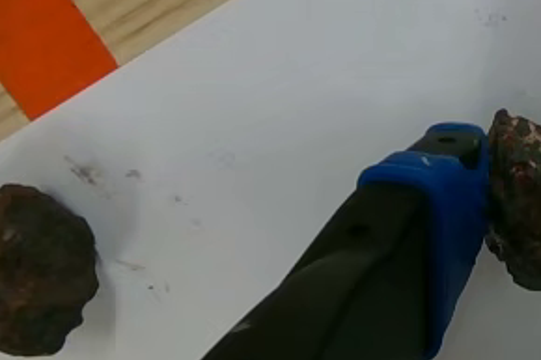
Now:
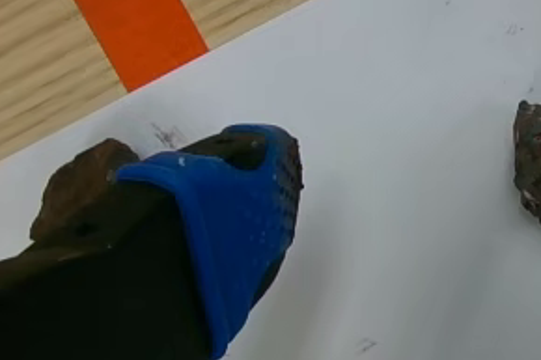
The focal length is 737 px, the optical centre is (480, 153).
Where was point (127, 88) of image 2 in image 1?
[28, 116]
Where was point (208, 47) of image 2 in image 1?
[116, 62]
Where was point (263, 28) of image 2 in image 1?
[182, 36]
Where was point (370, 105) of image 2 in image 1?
[322, 122]
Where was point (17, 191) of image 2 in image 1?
out of view
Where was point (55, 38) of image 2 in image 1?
out of view
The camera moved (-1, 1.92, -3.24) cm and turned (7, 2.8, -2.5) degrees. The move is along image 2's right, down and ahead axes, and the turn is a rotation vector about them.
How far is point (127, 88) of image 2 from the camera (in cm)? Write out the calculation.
Match in image 1: (28, 116)
Lens distortion: too large to triangulate
Depth ≈ 15.6 cm
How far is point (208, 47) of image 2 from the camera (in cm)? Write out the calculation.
Match in image 1: (116, 62)
Lens distortion: small
Corrected for the turn = (116, 62) rotated by (-7, -2.8, 2.5) degrees = (76, 135)
Disparity in x = 76 − 208 = -132 px
Pixels from centre = 76 − 480 = -404 px
Depth = (focal length × move right − pixels from centre × move ahead) ÷ disparity = (737 × (-1) − (-404) × (-3.24)) ÷ (-132) = (-737 − 1308.96) ÷ (-132) = -2045.96 ÷ (-132) = 15.5 cm
